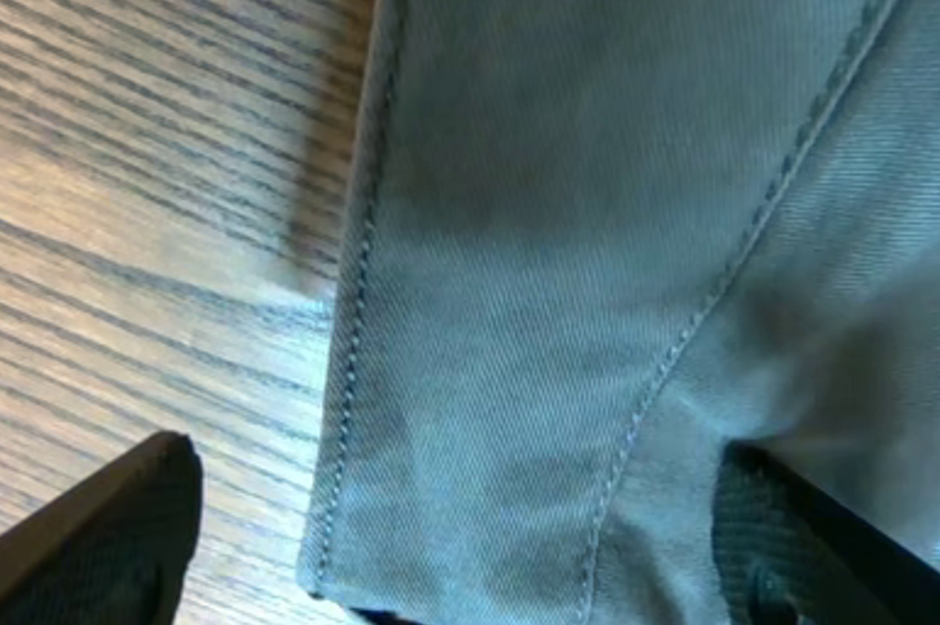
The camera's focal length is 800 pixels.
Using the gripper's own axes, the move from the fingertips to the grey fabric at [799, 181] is 4 centimeters to the right, 4 centimeters up and 1 centimeter forward.
